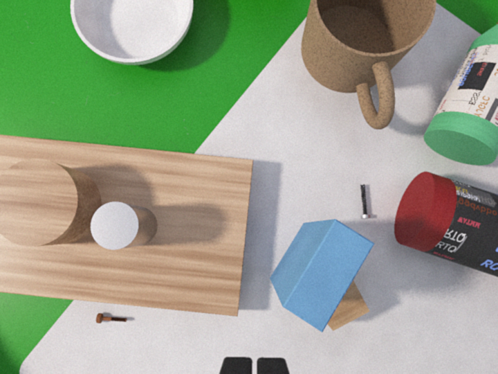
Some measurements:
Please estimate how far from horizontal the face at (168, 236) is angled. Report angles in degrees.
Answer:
0
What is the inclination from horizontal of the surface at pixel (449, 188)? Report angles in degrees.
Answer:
35
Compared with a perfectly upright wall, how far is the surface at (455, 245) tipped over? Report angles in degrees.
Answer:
47
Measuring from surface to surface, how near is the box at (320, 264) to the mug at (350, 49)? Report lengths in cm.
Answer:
8.1
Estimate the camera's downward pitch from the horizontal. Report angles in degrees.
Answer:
83
